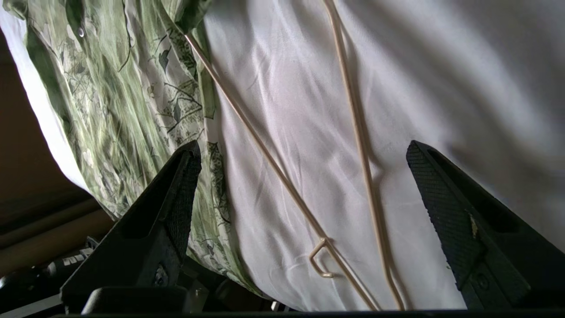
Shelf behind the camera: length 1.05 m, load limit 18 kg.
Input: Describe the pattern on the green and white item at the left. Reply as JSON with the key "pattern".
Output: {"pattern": "green streaks with dark, leaf-like line drawings"}
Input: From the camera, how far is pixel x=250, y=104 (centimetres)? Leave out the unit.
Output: 20.5
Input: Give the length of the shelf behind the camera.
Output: 1.05 m
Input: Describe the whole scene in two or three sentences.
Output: Two thin beige strips, one with a small bent loop near its lower end, lie across a wrinkled white cloth. A green and white patterned cloth is on the left, next to a dark brown area. The black jaws of a gripper reach in from the lower left and lower right.
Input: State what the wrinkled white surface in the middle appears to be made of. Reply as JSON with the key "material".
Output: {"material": "fabric"}
